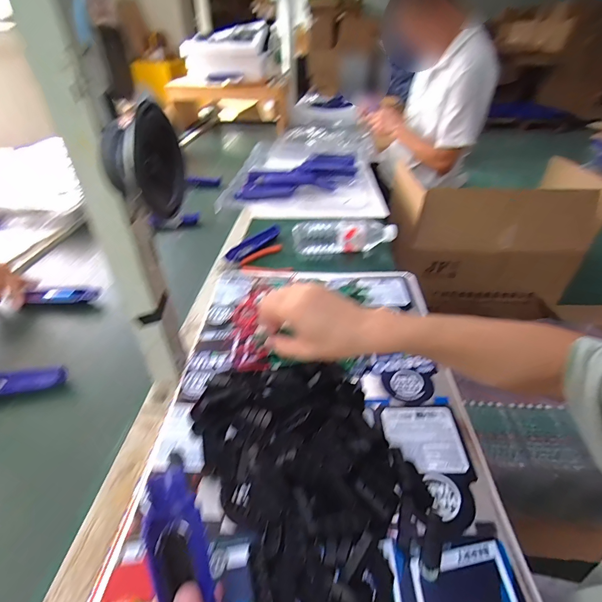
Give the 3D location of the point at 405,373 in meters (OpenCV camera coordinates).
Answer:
(0.147, 0.102, 0.481)

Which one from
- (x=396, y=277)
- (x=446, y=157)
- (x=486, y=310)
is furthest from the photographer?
(x=446, y=157)

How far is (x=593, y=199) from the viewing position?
101.8 cm

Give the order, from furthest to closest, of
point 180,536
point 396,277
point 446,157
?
point 446,157 > point 396,277 > point 180,536

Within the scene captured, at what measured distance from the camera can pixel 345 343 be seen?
1.192 feet

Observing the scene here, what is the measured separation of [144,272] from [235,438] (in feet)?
0.700

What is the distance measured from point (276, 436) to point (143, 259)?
24.3 cm

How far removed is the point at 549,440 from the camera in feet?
2.242

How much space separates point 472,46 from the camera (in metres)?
1.072

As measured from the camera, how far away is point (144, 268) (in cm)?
37.0

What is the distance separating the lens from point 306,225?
0.750m

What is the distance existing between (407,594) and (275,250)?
23.70 inches

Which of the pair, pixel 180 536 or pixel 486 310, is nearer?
pixel 180 536

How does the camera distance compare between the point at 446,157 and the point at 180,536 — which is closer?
the point at 180,536

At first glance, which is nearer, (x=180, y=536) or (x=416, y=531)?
(x=180, y=536)

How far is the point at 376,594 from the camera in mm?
290

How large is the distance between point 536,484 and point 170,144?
32.49 inches

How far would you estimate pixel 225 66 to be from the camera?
168.0 centimetres

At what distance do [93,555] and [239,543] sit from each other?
0.139 m

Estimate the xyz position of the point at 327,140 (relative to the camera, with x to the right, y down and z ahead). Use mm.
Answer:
(119, -722, 1539)

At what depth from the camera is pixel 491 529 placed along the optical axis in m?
0.332

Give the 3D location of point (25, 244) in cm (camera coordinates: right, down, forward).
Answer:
(-67.5, -13.9, 84.1)

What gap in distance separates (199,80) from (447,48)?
123.3 centimetres
